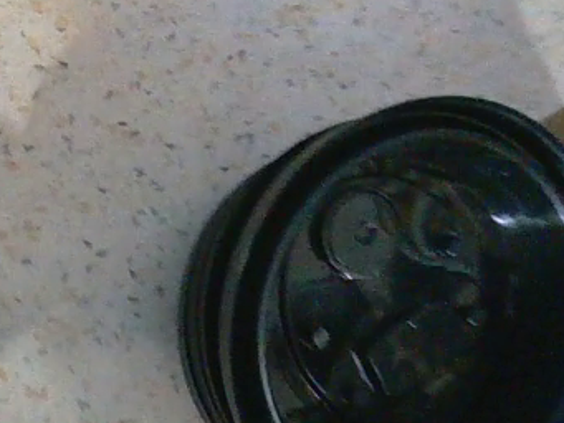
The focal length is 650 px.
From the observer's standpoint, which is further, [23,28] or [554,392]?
[23,28]

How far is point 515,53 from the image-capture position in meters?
0.23

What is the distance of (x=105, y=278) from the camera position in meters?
0.16

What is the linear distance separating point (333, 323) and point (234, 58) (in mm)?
84

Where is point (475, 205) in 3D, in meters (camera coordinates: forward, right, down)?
(0.153, 0.043, -0.001)

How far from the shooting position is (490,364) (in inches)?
6.21

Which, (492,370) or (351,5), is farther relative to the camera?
(351,5)

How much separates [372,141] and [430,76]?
3.91 inches

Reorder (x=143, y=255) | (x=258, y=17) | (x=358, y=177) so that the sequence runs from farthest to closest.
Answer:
(x=258, y=17) → (x=143, y=255) → (x=358, y=177)

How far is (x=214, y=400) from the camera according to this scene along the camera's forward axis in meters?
0.13

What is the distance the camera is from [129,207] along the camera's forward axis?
0.17m

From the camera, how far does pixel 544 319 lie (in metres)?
0.15

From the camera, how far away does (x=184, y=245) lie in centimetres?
17.1

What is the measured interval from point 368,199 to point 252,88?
61mm

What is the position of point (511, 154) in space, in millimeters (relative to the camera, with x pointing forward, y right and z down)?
(139, 47, -11)

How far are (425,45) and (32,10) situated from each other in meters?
0.12

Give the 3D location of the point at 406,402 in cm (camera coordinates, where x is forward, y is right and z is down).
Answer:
(15.3, 2.9, 4.5)

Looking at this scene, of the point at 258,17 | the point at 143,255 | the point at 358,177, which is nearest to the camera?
the point at 358,177

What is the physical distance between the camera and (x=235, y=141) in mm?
183

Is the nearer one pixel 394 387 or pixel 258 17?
pixel 394 387

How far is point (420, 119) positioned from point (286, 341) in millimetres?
54

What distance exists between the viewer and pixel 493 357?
15.8 cm

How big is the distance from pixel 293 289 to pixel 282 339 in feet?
0.04
